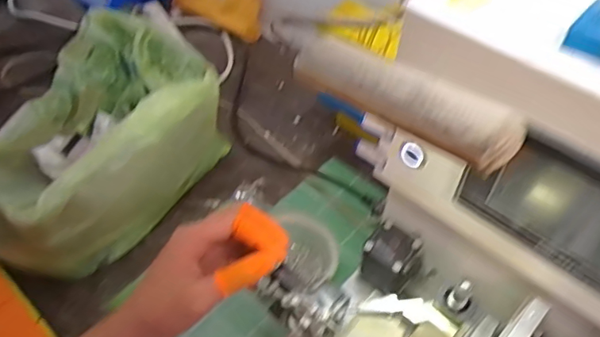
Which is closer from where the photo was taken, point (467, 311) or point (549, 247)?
point (549, 247)

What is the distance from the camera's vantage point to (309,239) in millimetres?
578

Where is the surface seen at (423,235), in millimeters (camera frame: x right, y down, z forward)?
(113, 62, 470)

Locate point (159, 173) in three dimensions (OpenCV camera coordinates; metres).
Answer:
(-0.156, 0.005, 0.551)

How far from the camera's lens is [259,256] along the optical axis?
39.7cm

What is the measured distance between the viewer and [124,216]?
538 millimetres

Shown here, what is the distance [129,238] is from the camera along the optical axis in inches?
22.01

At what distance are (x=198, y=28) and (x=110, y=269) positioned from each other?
448 millimetres

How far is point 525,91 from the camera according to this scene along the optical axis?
0.861ft

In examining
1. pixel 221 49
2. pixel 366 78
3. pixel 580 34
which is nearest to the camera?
pixel 366 78

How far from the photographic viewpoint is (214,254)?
0.431m

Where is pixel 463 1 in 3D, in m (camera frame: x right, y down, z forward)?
(0.092, -0.094, 0.288)

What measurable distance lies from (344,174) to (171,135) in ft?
0.755

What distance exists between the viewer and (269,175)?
0.648 metres

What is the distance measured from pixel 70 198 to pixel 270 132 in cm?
29.5

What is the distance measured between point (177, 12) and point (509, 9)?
711 millimetres

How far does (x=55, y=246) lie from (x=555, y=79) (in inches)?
18.26

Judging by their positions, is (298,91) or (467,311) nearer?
(467,311)

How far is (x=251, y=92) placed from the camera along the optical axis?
74.5cm

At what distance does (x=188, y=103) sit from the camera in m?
0.582

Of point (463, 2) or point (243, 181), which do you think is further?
point (243, 181)

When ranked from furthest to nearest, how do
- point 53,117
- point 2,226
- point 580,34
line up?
point 53,117 > point 2,226 > point 580,34

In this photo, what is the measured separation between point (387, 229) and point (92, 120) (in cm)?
38.8
